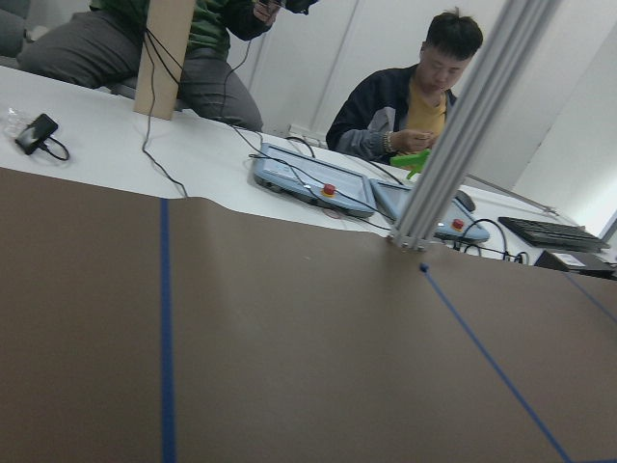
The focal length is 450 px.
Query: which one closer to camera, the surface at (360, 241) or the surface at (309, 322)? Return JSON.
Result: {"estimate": "surface at (309, 322)"}
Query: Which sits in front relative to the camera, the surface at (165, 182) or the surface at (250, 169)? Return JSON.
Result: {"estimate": "surface at (165, 182)"}
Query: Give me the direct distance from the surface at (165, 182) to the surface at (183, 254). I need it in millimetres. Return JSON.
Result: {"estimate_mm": 397}
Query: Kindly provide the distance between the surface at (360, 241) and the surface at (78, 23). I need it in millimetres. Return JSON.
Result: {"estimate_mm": 1078}
